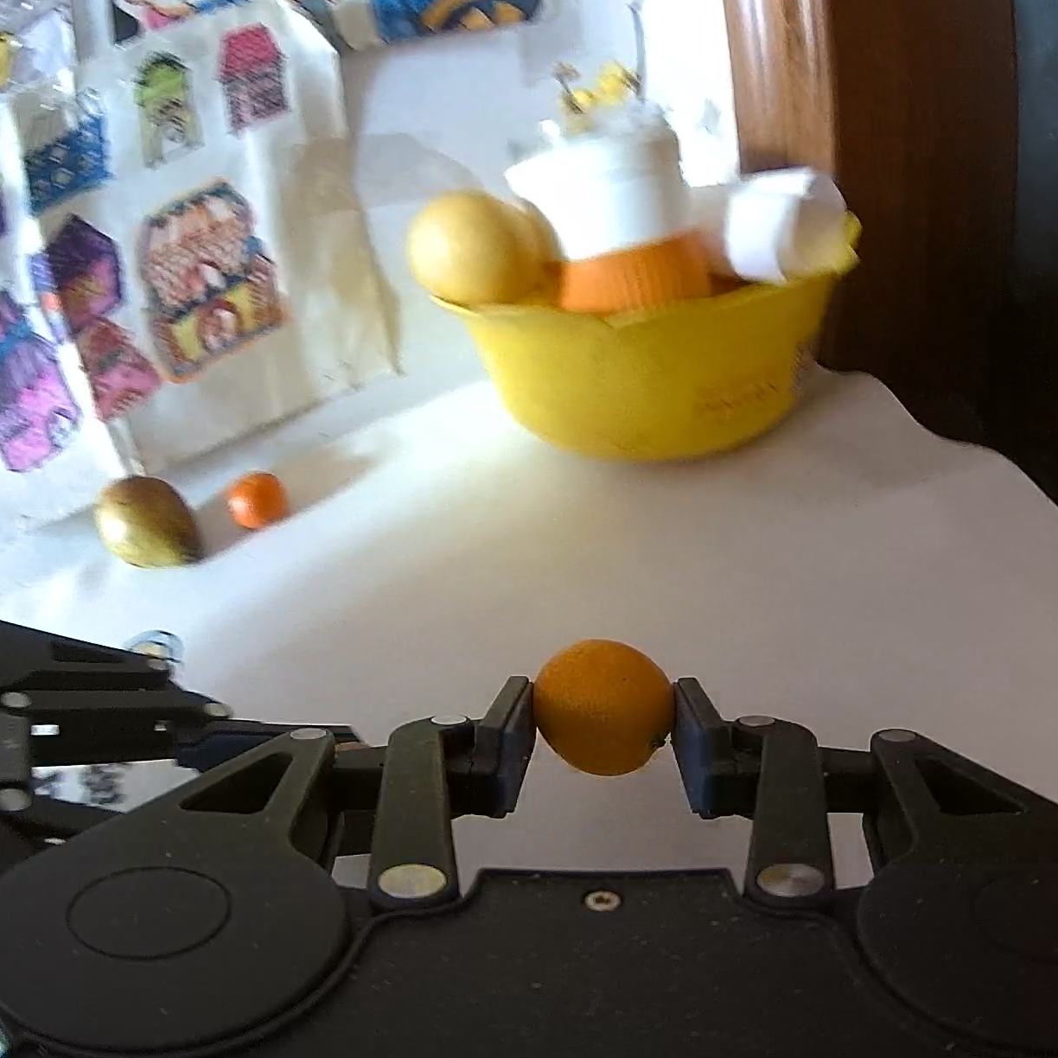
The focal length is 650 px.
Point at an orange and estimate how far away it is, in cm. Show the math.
Position in the image: (602, 702)
Edge pixels: (560, 755), (645, 656)
Apparent span = √((645 − 560)² + (755 − 656)²) = 130 px
Real span ≈ 2.7 cm
Depth = focal length × real span ÷ apparent span = 650 × 2.7 ÷ 130 = 13.5 cm
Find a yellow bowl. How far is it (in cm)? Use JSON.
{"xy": [689, 379], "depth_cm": 25.2}
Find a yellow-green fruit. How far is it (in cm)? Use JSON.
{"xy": [146, 523], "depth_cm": 28.4}
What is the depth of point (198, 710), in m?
0.149
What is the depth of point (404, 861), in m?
0.058
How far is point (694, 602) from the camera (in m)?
0.240
